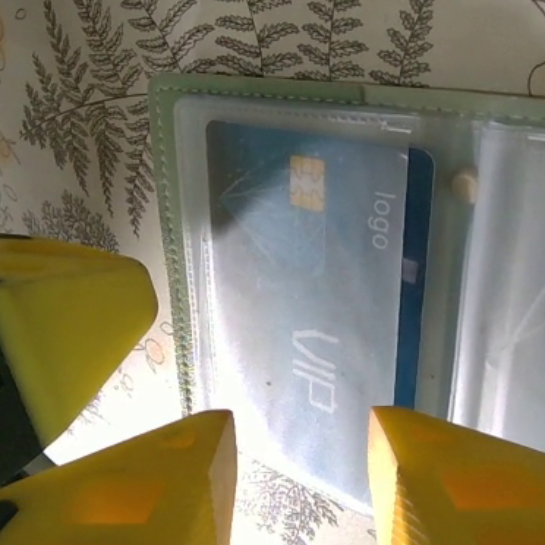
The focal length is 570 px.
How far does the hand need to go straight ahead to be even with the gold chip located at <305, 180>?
It's 4.0 centimetres.

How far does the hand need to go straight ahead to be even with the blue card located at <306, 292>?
It's 3.7 centimetres.

